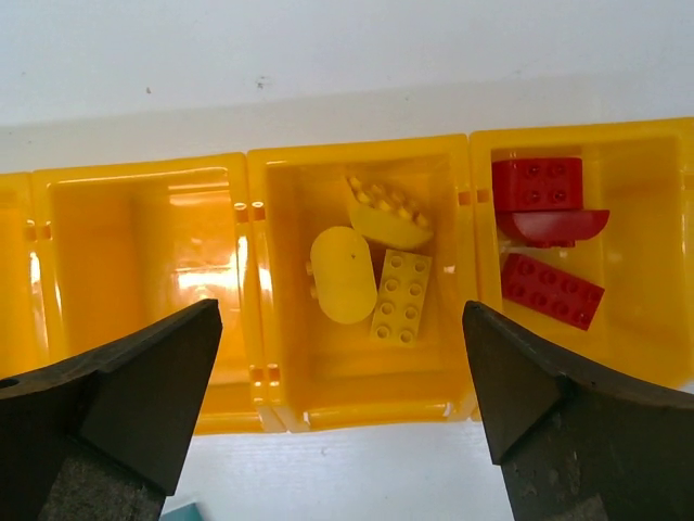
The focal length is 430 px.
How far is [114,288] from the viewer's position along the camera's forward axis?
0.28 meters

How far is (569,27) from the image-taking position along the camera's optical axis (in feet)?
0.97

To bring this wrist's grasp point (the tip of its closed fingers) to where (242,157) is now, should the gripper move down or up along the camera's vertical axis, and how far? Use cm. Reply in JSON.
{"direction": "up", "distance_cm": 7.2}

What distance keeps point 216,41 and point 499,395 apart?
0.987ft

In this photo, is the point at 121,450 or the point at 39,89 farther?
the point at 39,89

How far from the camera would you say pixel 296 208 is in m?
0.30

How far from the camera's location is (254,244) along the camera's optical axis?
9.04 inches

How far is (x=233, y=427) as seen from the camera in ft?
0.89

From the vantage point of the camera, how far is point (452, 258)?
242 millimetres

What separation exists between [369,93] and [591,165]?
0.16 m

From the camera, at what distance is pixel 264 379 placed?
233mm

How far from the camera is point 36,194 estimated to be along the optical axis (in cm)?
23.1

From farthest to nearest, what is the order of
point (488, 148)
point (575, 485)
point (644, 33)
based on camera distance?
point (644, 33)
point (488, 148)
point (575, 485)

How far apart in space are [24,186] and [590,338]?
0.37 meters

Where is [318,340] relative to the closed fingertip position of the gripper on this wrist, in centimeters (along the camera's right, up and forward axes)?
(-2.2, -4.1, 15.9)

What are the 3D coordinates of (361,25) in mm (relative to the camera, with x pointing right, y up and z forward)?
(3, 164, 298)

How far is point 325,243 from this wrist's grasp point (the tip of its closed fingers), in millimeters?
124

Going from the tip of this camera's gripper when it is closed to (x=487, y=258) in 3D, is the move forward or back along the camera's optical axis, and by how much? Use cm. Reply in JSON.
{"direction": "forward", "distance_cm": 7.9}

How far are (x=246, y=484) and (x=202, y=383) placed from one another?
0.754ft

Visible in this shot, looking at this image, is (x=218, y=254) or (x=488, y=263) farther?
(x=218, y=254)

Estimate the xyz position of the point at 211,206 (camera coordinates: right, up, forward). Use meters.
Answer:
(-0.104, 0.036, 0.304)

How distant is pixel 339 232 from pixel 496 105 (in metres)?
0.15

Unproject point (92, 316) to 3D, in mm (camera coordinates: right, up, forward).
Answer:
(-159, -36, 254)

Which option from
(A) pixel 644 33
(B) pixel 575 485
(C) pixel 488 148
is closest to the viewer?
(B) pixel 575 485

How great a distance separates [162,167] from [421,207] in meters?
0.16

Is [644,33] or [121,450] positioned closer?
[121,450]

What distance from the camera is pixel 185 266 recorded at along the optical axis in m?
0.31
